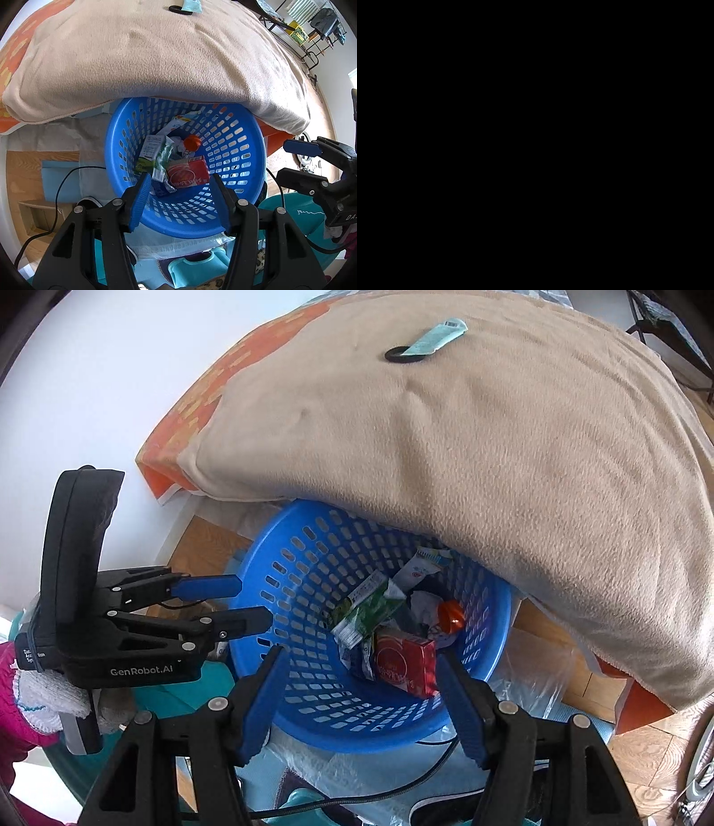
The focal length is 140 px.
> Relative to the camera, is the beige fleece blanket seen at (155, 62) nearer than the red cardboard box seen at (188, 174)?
yes
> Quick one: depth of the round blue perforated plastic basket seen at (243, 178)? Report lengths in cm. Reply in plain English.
It's about 23.3 centimeters away.
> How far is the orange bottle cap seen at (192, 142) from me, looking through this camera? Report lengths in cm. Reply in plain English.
About 39.4 centimeters from the camera.
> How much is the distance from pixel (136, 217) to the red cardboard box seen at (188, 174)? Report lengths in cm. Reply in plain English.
Roughly 26.9 centimeters in a straight line.
